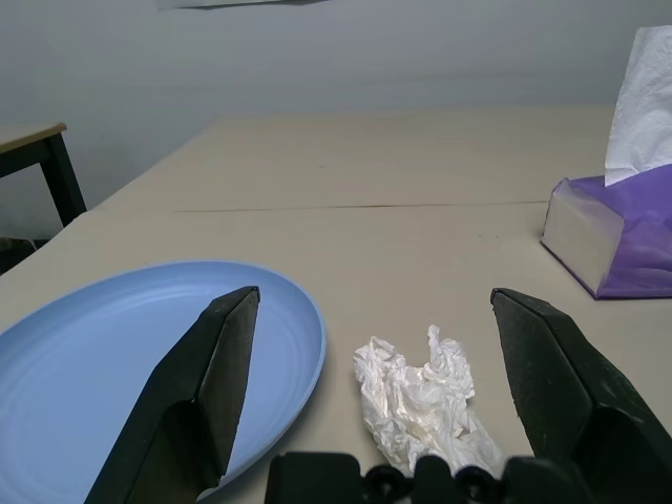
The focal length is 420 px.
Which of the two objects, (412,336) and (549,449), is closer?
(549,449)

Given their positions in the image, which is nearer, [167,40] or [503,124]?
[503,124]

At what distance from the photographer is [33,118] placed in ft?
4.501

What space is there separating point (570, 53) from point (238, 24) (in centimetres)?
96.4

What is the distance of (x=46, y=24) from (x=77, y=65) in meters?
0.126

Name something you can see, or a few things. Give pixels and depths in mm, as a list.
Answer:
- crumpled white tissue wad [421, 403]: 169 mm

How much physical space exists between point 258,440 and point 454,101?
126.3 centimetres

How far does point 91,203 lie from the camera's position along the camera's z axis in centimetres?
151.6

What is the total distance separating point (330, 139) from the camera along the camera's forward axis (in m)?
0.748

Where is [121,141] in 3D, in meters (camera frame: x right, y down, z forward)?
(-0.737, -0.382, 1.398)

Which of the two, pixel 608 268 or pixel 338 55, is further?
pixel 338 55

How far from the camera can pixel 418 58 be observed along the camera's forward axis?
1.201 meters

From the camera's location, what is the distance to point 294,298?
266 mm

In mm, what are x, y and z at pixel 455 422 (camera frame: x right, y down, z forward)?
(48, 69, 167)

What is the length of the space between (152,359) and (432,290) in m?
0.192

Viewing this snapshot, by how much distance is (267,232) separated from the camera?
1.323ft

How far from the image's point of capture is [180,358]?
8.3 centimetres

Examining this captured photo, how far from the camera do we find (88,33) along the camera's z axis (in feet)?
4.064
